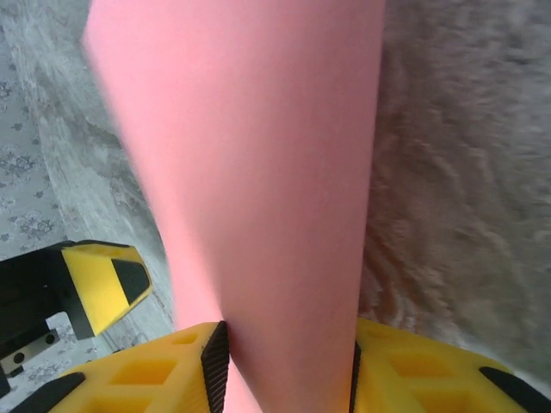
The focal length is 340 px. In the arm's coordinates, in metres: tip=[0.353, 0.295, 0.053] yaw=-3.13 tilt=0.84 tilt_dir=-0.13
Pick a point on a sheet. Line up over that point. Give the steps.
Sheet: pixel (258, 173)
Where the gripper would land: (280, 334)
Gap right in the image ≈ -0.028 m
Gap up in the image ≈ 0.038 m
Image right, in the arm's axes = (cos(yaw), sin(yaw)) = (cos(-3.13), sin(-3.13)) = (-1.000, -0.012)
Image up, in the arm's axes = (-sin(yaw), cos(yaw)) = (0.012, -1.000)
Move = gap right × image right + gap up × image up = -0.028 × (-1.000, -0.012) + 0.038 × (0.012, -1.000) = (0.028, -0.038) m
New position = tip + move = (0.353, 0.295) + (0.028, -0.038) = (0.381, 0.257) m
Length of the move = √(0.028² + (-0.038)²) = 0.047 m
Lined up before moving (within 0.02 m)? 0.047 ≥ 0.02, so no
